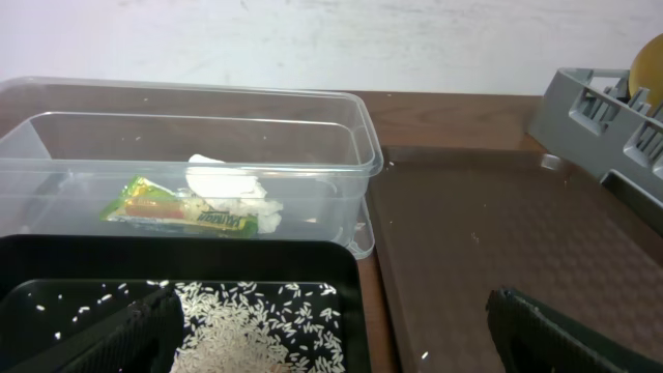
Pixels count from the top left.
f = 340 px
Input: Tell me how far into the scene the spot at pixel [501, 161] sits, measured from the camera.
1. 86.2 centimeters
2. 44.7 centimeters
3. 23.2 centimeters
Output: 2
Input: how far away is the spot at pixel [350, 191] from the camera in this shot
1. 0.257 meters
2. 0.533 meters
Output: 1
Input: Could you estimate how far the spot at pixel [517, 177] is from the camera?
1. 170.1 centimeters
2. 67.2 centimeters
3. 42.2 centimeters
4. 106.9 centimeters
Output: 3
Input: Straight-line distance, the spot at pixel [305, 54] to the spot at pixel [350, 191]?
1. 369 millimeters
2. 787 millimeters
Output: 1
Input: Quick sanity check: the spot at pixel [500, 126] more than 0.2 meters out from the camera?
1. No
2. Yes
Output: 2
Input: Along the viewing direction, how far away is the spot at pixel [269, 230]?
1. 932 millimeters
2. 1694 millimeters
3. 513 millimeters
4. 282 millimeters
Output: 4
